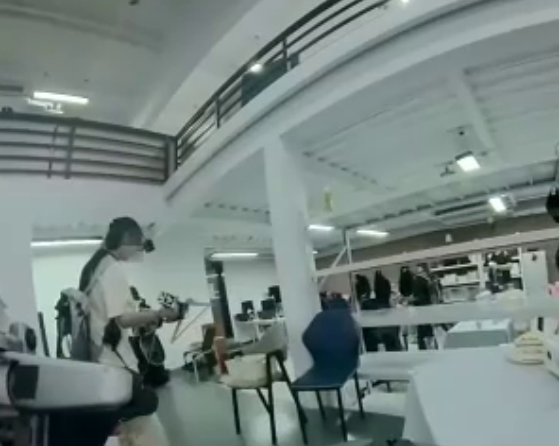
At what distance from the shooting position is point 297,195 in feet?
8.35

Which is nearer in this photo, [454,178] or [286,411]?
[454,178]

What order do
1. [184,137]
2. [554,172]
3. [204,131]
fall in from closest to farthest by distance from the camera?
1. [554,172]
2. [204,131]
3. [184,137]

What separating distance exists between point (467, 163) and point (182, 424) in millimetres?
3966

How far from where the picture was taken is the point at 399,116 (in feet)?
8.82

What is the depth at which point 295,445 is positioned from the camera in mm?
1518

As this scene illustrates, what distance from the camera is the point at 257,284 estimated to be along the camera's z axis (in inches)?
216.04

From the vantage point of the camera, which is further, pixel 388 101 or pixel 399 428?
pixel 388 101

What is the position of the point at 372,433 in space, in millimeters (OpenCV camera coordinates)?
(505, 1322, 1417)

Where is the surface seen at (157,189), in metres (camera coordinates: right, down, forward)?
(-1.819, -0.528, 4.592)

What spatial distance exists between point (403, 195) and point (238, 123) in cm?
179.7

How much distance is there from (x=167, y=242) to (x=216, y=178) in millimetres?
2662

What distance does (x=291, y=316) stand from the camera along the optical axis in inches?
88.86

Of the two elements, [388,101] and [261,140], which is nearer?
[388,101]

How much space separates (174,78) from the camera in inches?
164.12

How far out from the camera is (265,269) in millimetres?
5623

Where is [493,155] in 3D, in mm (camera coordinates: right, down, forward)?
(2427, -972, 2841)

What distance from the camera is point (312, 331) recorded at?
1.97 metres

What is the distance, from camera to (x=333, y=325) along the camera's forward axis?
74.94 inches

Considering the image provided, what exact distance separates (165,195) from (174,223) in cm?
44.7

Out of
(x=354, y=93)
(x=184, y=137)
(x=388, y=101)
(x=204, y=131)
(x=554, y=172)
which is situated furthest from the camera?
(x=184, y=137)

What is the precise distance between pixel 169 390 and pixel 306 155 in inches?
146.18

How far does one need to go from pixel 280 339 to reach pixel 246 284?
3.52 metres
